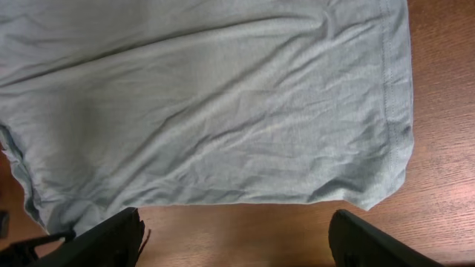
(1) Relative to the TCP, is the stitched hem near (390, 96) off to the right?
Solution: yes
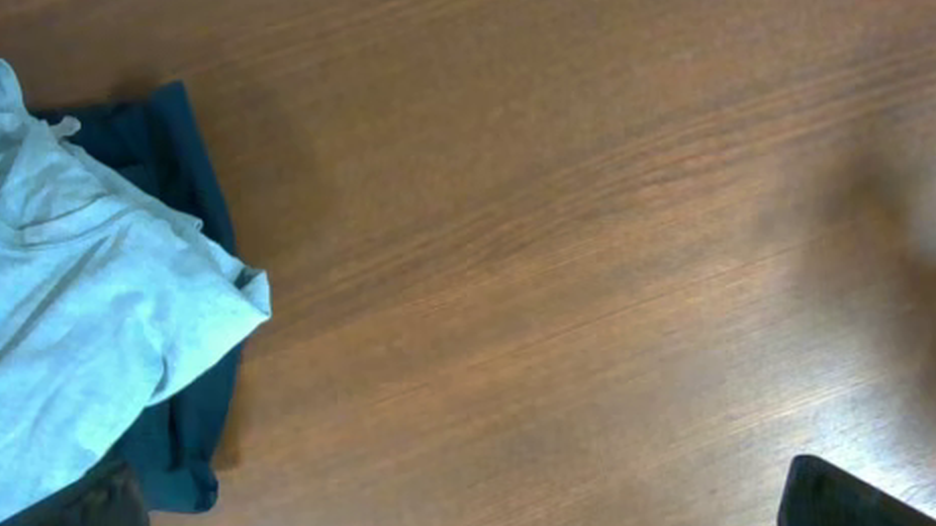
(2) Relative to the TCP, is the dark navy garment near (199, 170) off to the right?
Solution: no
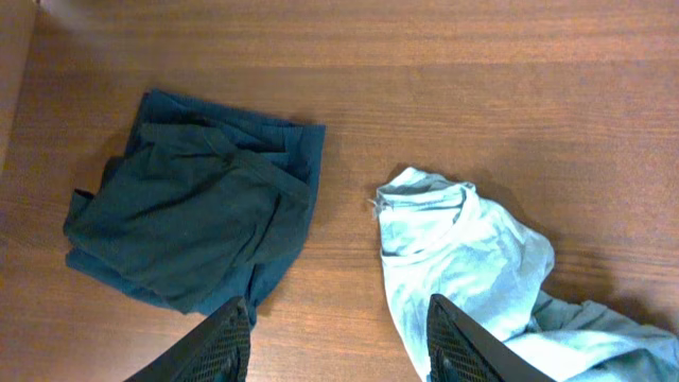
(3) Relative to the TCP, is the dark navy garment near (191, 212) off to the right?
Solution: no
